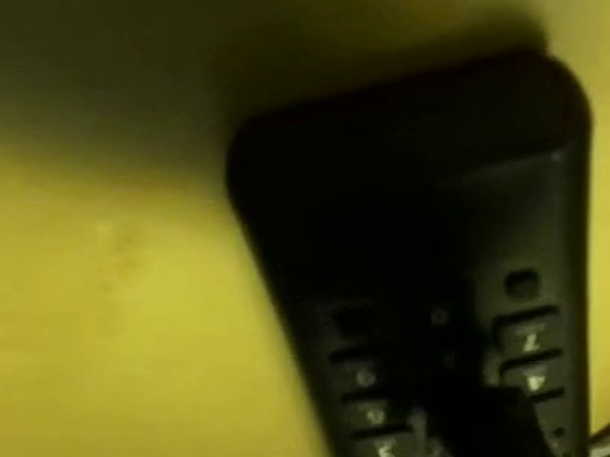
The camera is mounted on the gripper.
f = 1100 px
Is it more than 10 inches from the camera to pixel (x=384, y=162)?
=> no
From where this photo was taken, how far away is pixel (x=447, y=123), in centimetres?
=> 15.7 centimetres
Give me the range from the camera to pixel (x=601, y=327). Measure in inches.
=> 8.3 inches
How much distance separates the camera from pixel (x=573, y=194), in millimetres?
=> 160 millimetres
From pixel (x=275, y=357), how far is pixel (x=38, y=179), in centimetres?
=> 5.8 centimetres
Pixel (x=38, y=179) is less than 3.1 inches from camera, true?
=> no
